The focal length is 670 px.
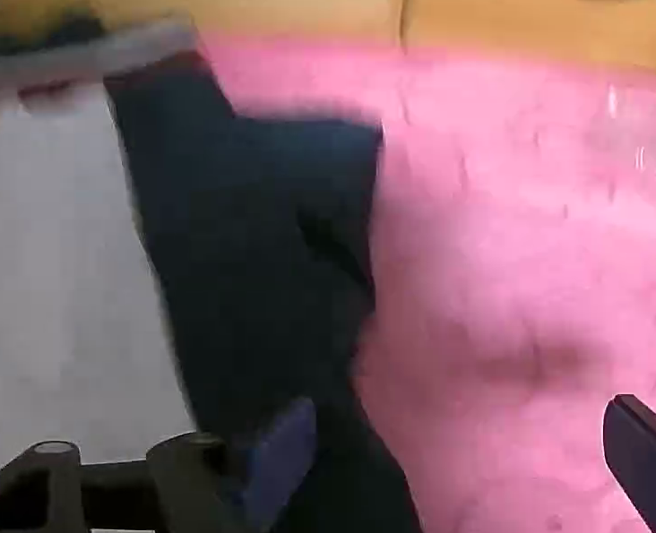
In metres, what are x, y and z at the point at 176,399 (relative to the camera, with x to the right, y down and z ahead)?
(-0.044, 0.037, 0.186)

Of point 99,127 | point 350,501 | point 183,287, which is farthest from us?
point 99,127

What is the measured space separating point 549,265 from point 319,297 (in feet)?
0.348

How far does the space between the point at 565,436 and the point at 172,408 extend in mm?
124

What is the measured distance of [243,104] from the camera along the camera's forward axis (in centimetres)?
33.0

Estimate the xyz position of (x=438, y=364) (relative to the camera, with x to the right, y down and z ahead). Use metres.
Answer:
(0.038, 0.034, 0.229)

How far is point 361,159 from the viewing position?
26.1 centimetres

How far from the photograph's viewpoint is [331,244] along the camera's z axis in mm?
229

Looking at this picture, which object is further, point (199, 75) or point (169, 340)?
point (199, 75)

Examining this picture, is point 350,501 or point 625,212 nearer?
point 350,501

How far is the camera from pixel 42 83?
0.279 meters

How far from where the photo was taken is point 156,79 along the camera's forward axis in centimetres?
28.8

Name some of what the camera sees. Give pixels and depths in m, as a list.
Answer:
- garment (250, 273): 0.215 m

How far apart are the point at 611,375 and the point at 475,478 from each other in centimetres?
6.8

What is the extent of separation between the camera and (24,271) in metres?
0.210

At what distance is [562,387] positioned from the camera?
0.725 ft

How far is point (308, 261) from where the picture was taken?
22.1cm

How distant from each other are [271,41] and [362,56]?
0.053m
